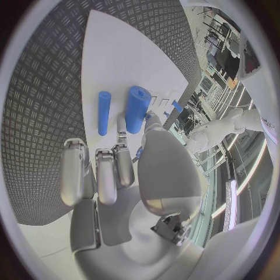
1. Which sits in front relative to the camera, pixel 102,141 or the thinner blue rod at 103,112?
The thinner blue rod at 103,112.
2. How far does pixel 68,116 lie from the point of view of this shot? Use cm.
Approx. 7 centimetres.
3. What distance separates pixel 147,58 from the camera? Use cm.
Approx. 9 centimetres.
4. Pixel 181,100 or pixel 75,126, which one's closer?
Pixel 75,126.
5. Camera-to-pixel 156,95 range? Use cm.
Approx. 15 centimetres.
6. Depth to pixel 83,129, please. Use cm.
Approx. 10 centimetres.
